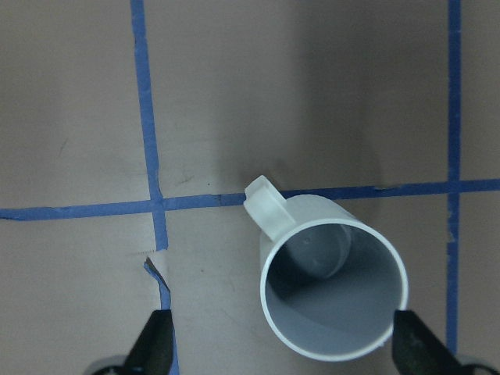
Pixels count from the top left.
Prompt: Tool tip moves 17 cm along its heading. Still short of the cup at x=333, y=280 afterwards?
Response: No.

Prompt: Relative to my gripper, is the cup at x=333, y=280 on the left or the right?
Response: Right.

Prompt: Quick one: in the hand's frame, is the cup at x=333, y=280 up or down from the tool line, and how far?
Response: 3.0 cm down.

